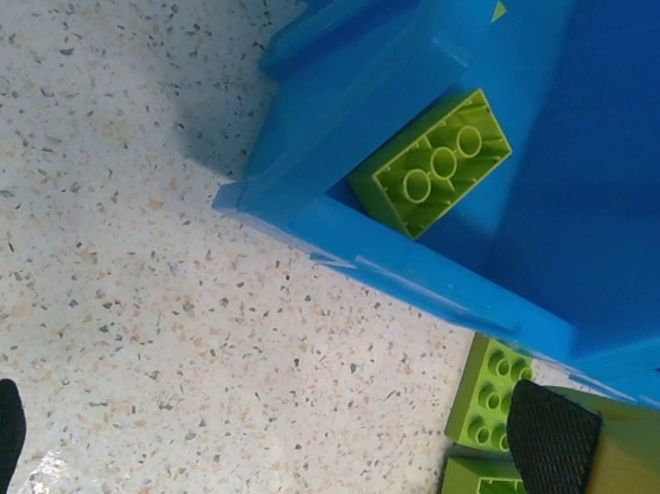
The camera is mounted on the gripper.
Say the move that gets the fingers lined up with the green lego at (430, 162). Translate 0.063 metres to the right and 0.004 metres up.
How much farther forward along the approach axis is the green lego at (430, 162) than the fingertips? 0.121 metres ahead.
